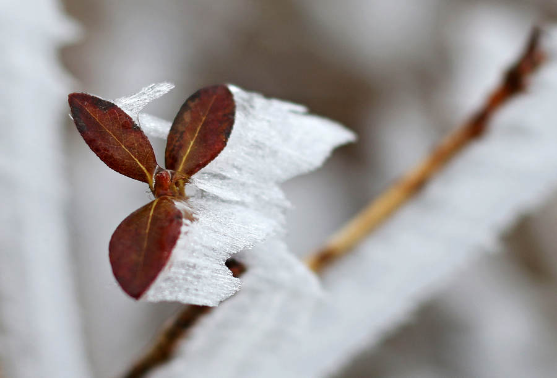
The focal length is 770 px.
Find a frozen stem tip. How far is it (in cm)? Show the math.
Position in the image: (217, 177)
Opposite edges: (111, 261), (296, 105)
Span in pixels = √((296 - 111)² + (261 - 105)²) = 242 px
Real span ≈ 3.4 cm
Depth = focal length × real span / span in pixels = 770 × 3.4 / 242 = 10.8 cm
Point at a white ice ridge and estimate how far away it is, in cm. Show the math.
Position in the image: (237, 190)
Opposite edges: (172, 300), (289, 103)
Span in pixels = √((289 - 172)² + (300 - 103)²) = 229 px
Real span ≈ 3.5 cm
Depth = focal length × real span / span in pixels = 770 × 3.5 / 229 = 11.8 cm
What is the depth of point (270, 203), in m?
0.120
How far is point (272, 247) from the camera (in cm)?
12.2
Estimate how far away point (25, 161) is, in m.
0.148
